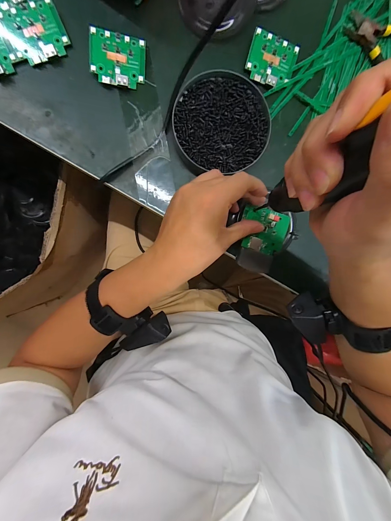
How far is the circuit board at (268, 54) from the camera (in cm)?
27.5
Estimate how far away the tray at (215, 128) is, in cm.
26.8
